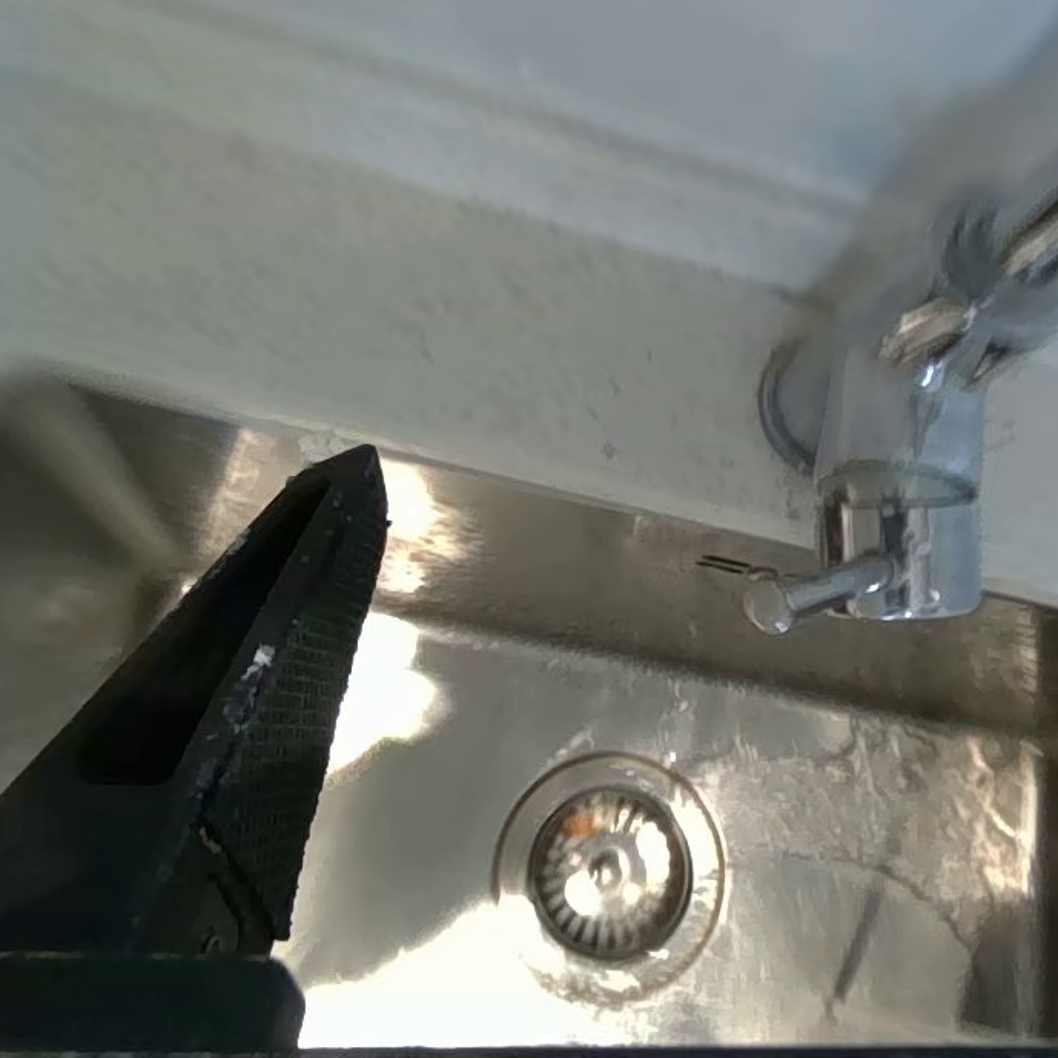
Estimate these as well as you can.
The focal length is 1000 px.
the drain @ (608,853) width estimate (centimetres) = 11.9
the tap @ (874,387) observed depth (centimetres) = 30.4
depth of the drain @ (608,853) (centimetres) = 54.3
